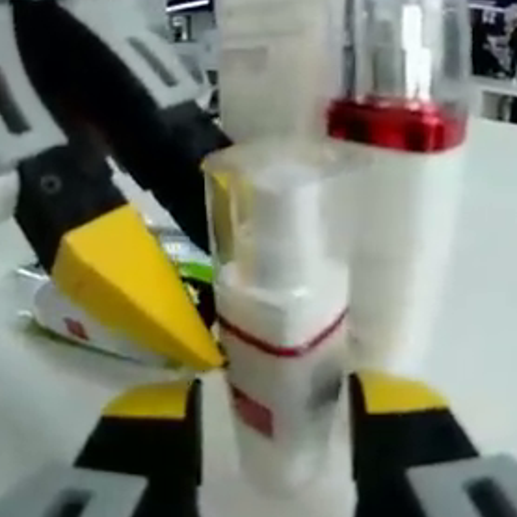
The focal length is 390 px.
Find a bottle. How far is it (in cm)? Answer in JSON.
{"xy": [281, 281], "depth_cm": 8.1}
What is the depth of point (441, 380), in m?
0.16
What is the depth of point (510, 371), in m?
0.16
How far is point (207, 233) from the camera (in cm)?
12.2
